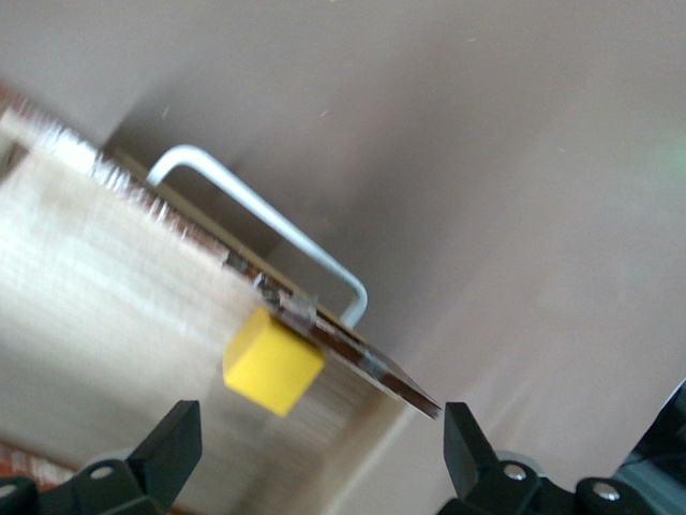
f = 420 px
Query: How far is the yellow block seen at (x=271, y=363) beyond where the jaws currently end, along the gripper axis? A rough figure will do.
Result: In the gripper's forward direction, the gap from the tips to the yellow block seen at (x=271, y=363) measures 11 cm.
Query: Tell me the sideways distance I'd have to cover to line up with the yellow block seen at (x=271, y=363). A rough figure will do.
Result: The sideways correction needed to align the end effector with the yellow block seen at (x=271, y=363) is 4 cm to the left.
